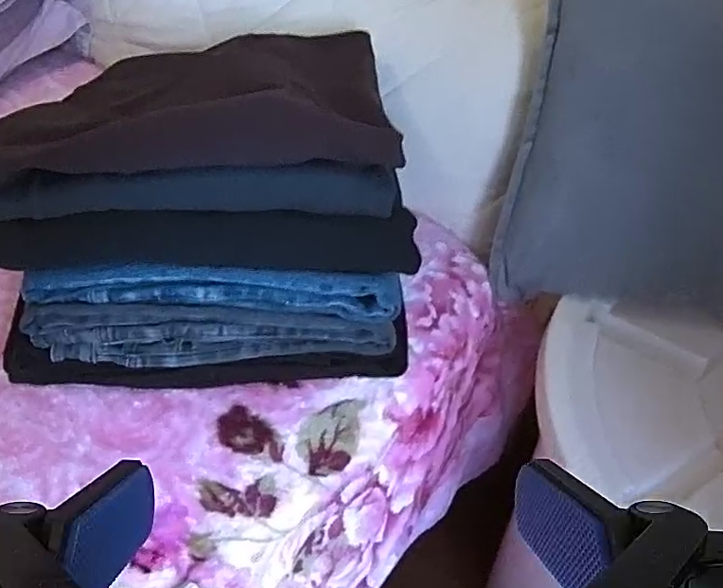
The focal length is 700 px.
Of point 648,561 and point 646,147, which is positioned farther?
point 646,147

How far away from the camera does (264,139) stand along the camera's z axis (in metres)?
0.559

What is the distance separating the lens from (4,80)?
3.103 ft

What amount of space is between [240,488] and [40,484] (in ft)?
0.578

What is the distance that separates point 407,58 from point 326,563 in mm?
537

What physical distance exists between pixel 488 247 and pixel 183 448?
0.399 m

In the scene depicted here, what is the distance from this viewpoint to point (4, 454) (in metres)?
0.561

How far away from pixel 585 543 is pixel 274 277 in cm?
52.0

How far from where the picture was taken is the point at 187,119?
0.547 meters

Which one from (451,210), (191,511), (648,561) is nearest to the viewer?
(648,561)

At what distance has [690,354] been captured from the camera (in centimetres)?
67.6

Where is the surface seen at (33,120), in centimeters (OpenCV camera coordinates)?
(-28.2, -15.1, 55.1)

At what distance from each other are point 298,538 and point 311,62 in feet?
1.499

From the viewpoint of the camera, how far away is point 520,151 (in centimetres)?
69.3

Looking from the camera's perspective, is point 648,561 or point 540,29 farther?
point 540,29

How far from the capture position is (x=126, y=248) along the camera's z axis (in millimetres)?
567

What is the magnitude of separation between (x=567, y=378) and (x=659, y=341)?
126 mm

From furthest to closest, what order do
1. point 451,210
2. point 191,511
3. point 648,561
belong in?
1. point 451,210
2. point 191,511
3. point 648,561

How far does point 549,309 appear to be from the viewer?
2.532 feet

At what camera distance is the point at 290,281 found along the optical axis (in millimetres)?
606

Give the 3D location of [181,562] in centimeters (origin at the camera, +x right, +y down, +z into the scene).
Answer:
(-14.1, 21.2, 51.6)

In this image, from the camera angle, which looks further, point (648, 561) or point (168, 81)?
point (168, 81)

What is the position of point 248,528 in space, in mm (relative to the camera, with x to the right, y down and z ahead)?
(-92, 192, 549)
